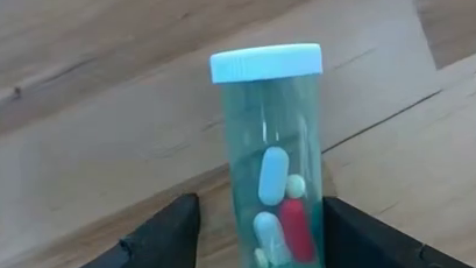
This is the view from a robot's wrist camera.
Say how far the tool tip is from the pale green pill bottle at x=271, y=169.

About 15 mm.

